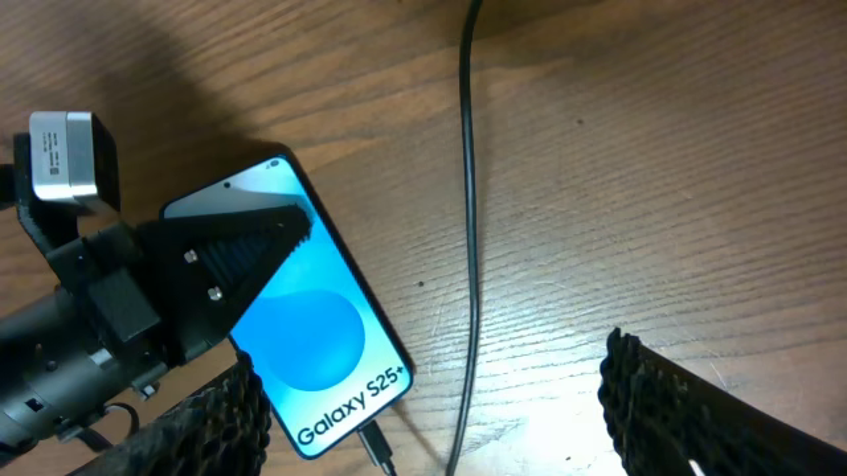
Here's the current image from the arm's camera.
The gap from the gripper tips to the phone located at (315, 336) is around 17 centimetres.
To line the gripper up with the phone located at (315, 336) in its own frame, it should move 6 centimetres to the left and 9 centimetres down.
